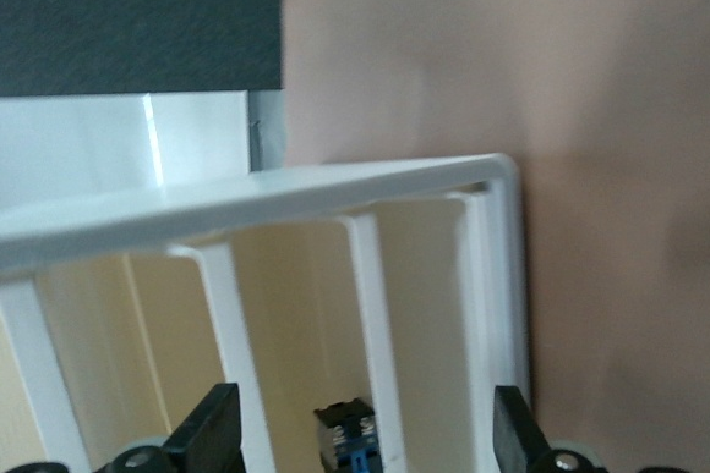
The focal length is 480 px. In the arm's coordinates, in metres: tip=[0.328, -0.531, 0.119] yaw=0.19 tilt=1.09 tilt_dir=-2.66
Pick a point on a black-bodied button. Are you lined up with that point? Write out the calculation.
Black-bodied button: pixel (349, 451)
Going straight down, the gripper lands at: (608, 322)
Offset right in the picture ~ -0.067 m
Offset up in the picture ~ -0.084 m
Picture right, in the arm's axes = (cos(yaw), sin(yaw)) = (cos(0.19), sin(0.19)) = (0.982, 0.189)
Picture up, in the arm's axes = (-sin(yaw), cos(yaw)) = (-0.189, 0.982)
Move = offset right * picture right + offset up * picture up = -0.067 * (0.982, 0.189) + (-0.084) * (-0.189, 0.982) = (-0.050, -0.095) m
Goal = tip + move = (0.328, -0.531) + (-0.050, -0.095) = (0.278, -0.626) m
Length of the move = sqrt((-0.050)**2 + (-0.095)**2) = 0.107 m
Lined up (within 0.02 m)? 0.107 >= 0.02, so no
